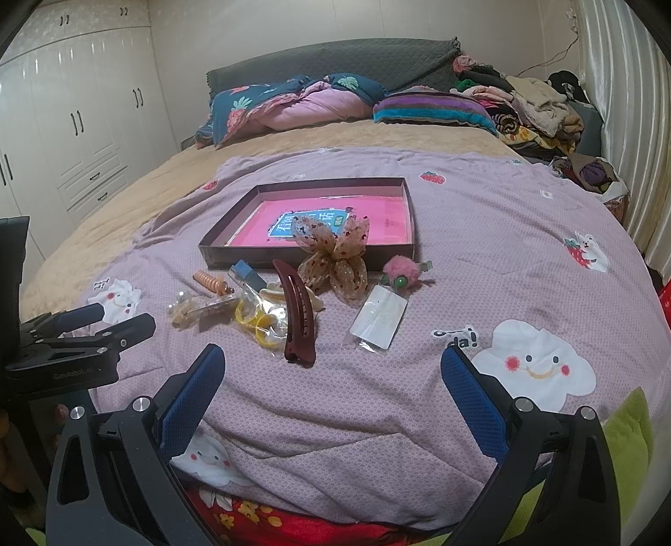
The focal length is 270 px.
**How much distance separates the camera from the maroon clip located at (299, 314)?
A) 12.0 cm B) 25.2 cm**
B

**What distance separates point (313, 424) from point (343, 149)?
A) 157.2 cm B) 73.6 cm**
B

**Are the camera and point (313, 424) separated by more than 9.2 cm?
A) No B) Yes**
B

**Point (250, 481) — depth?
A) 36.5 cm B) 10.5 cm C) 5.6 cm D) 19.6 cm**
D

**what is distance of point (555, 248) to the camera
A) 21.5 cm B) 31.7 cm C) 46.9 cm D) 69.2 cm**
B

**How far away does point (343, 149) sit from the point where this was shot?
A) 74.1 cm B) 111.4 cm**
A

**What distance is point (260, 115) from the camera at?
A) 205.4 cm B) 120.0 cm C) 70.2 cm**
B

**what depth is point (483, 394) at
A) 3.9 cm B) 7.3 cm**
B

